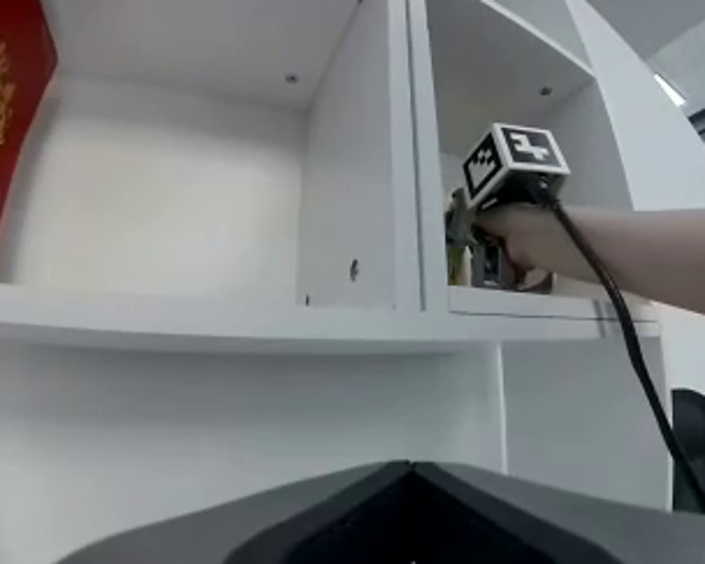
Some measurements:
Input: Distance of pixel (x=325, y=73) from the lens? Round it. Answer in a sentence.
Output: That's 15 inches.
Input: Which has more distance from the camera: pixel (x=298, y=242) or pixel (x=664, y=184)? Tell me briefly.
Output: Pixel (x=664, y=184).
Input: Estimate how far from the lens pixel (x=622, y=221) is. Round it. Answer in a sentence.
Output: Pixel (x=622, y=221) sits about 9 inches away.
Input: What's the camera depth reading for pixel (x=532, y=374)? Round it. Tell me briefly.
Output: 17 inches.
Input: Need depth of pixel (x=618, y=5) from the camera. Round it. Tell me briefly.
Output: Estimated at 96 inches.
Input: I want to know how far pixel (x=142, y=465) is from the camera. Round it. Tell me briefly.
Output: Looks like 12 inches.
